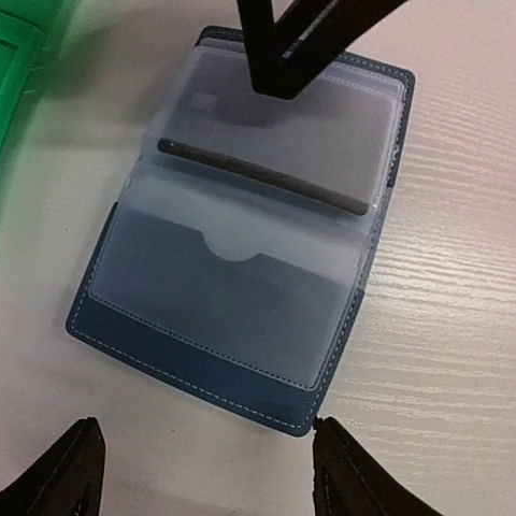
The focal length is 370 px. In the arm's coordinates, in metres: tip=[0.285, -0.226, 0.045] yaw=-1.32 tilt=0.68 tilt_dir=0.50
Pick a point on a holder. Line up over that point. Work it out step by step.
Holder: at (195, 364)
Going straight down, the gripper lands at: (224, 414)
Offset right in the image: about -0.011 m
Offset up in the image: about 0.019 m
Image right, in the arm's axes = (cos(yaw), sin(yaw)) = (cos(-1.32), sin(-1.32)) = (0.248, -0.969)
Image up, in the arm's axes = (-sin(yaw), cos(yaw)) = (0.969, 0.248)
Move = offset right * image right + offset up * image up = -0.011 * (0.248, -0.969) + 0.019 * (0.969, 0.248) = (0.016, 0.015) m
Goal = tip + move = (0.285, -0.226) + (0.016, 0.015) = (0.301, -0.211) m
Length of the move = sqrt(0.016^2 + 0.015^2) = 0.022 m
Lined up before moving (within 0.02 m)? 0.022 >= 0.02, so no
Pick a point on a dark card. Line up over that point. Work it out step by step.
Dark card: at (286, 161)
Going straight down, the gripper lands at: (224, 414)
Offset right in the image: about 0.026 m
Offset up in the image: about 0.094 m
Image right, in the arm's axes = (cos(yaw), sin(yaw)) = (cos(-1.32), sin(-1.32)) = (0.248, -0.969)
Image up, in the arm's axes = (-sin(yaw), cos(yaw)) = (0.969, 0.248)
Move = offset right * image right + offset up * image up = 0.026 * (0.248, -0.969) + 0.094 * (0.969, 0.248) = (0.098, -0.002) m
Goal = tip + move = (0.285, -0.226) + (0.098, -0.002) = (0.383, -0.228) m
Length of the move = sqrt(0.098^2 + (-0.002)^2) = 0.098 m
Lined up before moving (within 0.02 m)? 0.098 >= 0.02, so no
